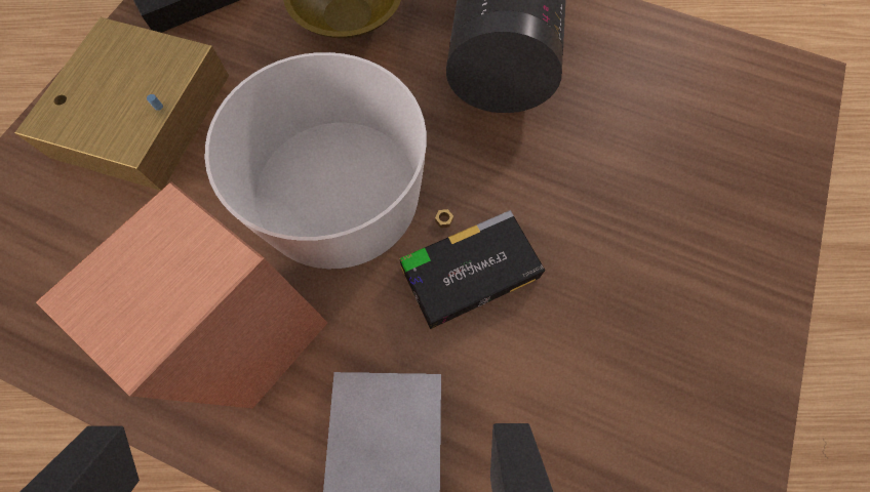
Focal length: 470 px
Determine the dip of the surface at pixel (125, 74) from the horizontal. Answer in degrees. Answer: 0
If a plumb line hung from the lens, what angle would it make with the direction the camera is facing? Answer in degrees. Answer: 21
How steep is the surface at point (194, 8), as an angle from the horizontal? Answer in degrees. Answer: 90
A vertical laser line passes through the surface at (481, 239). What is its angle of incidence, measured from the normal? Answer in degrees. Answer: 0
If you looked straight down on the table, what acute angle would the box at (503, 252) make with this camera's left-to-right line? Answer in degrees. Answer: 25
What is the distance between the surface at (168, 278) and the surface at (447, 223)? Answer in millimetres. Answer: 158
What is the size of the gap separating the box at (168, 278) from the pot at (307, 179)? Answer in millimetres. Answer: 9
